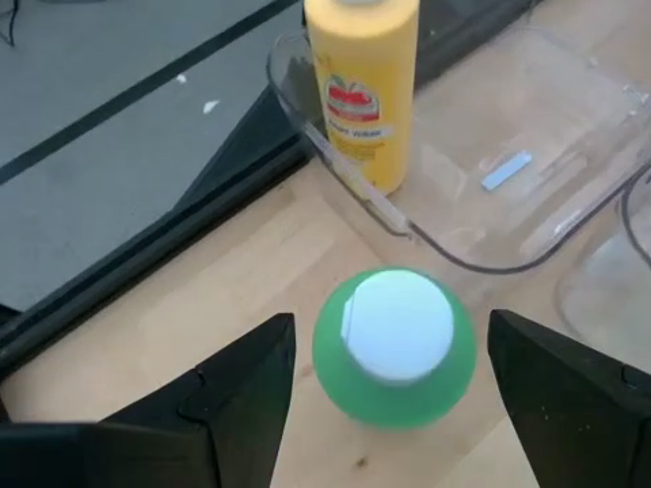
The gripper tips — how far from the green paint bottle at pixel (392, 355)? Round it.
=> The gap between the jaw tips and the green paint bottle at pixel (392, 355) is about 0.01 m.
